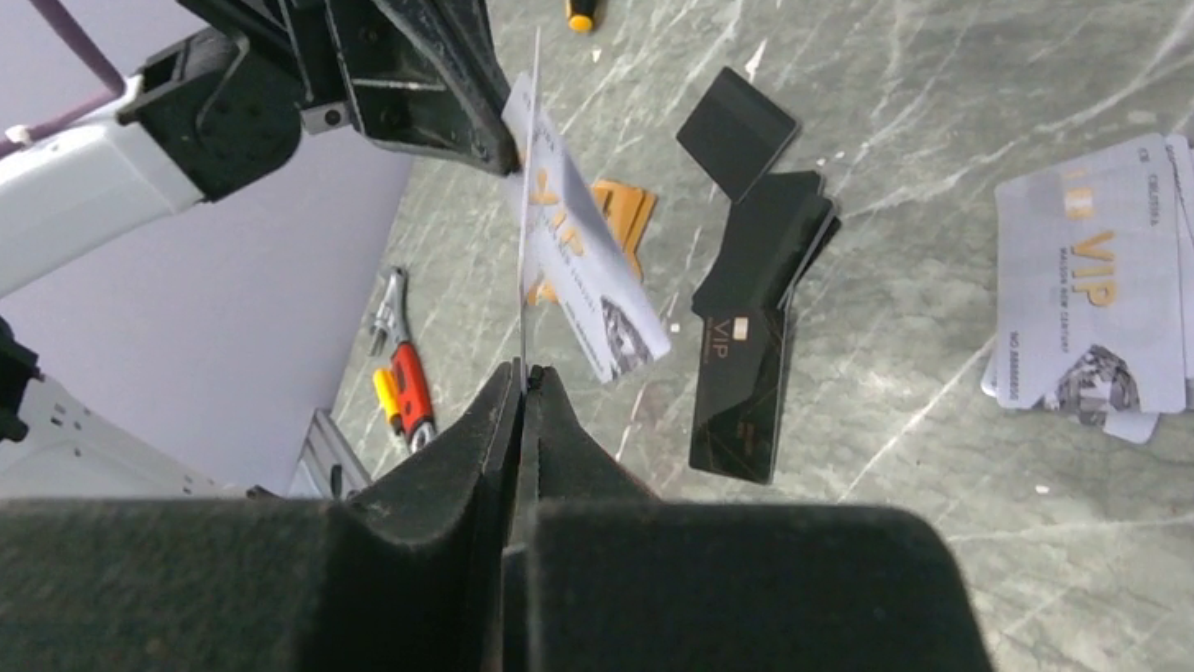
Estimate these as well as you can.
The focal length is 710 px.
Suppose a fan blew on the silver-grey VIP card located at (x=1091, y=342) from the side that faces the centre of the picture. Which way would it get pushed, left or right?
Right
Which way, left or right, should the silver-grey VIP card located at (x=1091, y=342) be pushed, as seen from the camera, to bring it to the middle of the picture?
Left
